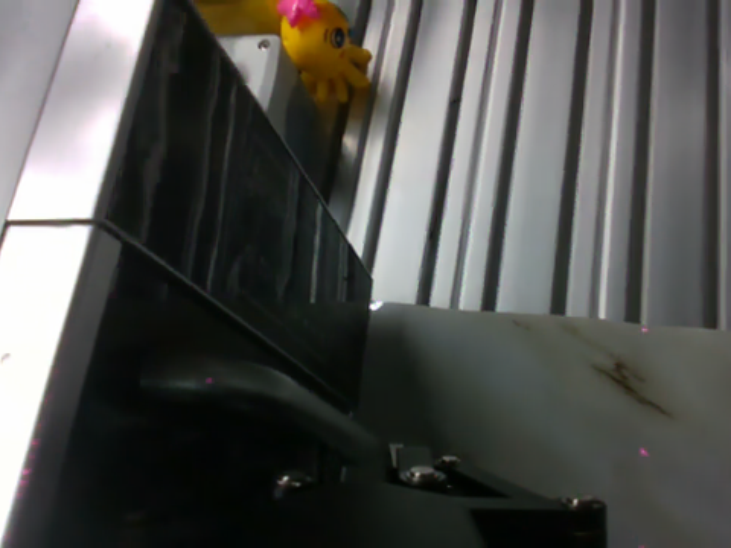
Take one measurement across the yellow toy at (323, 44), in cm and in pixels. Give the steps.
Real span: about 4.3 cm
Endpoints: (294, 63), (348, 29)
Span in the image = sqrt((348 - 294)^2 + (63 - 29)^2) = 64 px
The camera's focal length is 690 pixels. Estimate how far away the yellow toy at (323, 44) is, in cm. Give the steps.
Depth = focal length * real span / span in the image = 690 * 4.3 / 64 = 46.4 cm
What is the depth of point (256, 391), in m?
0.173
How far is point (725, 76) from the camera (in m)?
0.432
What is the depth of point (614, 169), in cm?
42.5
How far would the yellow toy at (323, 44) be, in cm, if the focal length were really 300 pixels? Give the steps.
Depth = focal length * real span / span in the image = 300 * 4.3 / 64 = 20.2 cm
